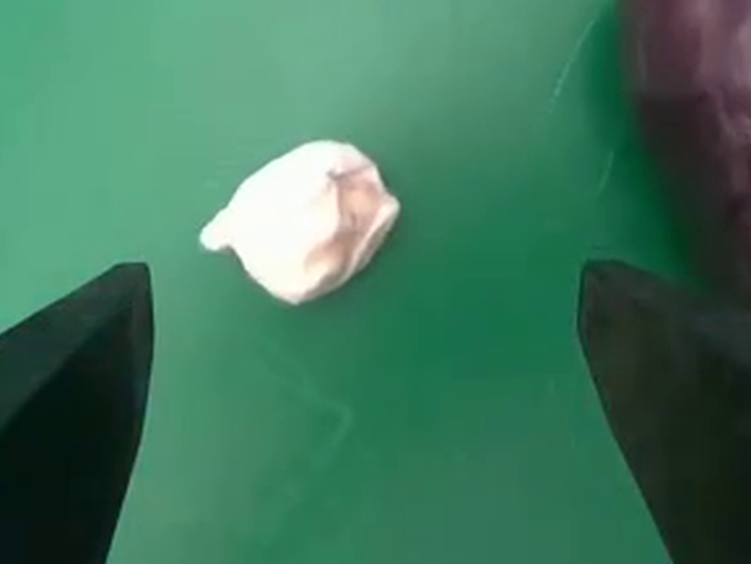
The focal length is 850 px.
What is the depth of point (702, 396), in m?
0.08
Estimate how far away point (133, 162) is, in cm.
19.3
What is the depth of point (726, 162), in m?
0.14
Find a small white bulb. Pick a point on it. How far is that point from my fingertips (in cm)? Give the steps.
Where the fingertips would meet: at (362, 312), depth ~ 11.0 cm
Small white bulb: at (305, 222), depth ~ 16.1 cm
Ahead = object depth - fingertip depth = 16.1 - 11.0 = 5.1 cm
Right of the fingertips ~ -0.6 cm
Down from the fingertips ~ -0.8 cm
Total distance = sqrt(ahead**2 + right**2 + down**2) = sqrt(5.1**2 + (-0.6)**2 + (-0.8)**2) = 5.2 cm
